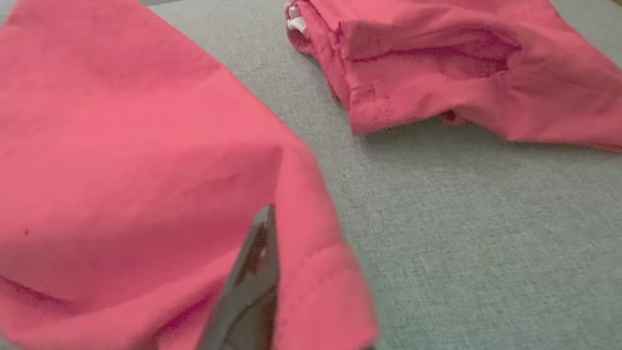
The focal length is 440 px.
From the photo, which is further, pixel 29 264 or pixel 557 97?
pixel 557 97

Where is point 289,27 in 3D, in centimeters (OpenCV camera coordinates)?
(-1.4, -9.5, 28.2)

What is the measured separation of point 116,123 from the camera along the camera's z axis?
0.18 metres

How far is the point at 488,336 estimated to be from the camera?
0.17 meters

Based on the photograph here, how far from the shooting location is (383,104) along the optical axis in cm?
21.3

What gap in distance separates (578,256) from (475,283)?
0.05 metres

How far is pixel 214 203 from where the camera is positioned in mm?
143

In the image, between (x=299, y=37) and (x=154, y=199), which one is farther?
(x=299, y=37)

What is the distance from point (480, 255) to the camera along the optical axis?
0.19 metres

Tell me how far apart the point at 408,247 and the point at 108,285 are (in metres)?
0.12

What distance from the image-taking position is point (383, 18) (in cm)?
20.6

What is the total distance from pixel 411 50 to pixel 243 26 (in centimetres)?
15.8

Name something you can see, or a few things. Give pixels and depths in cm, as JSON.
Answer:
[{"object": "cloth", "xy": [67, 138], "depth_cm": 18.2}]

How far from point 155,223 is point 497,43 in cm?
17.5

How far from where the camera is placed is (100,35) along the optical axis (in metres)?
0.21

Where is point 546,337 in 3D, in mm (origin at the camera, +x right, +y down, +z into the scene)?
(87, 60, 165)

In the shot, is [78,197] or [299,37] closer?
[78,197]

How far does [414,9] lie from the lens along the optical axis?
0.21m
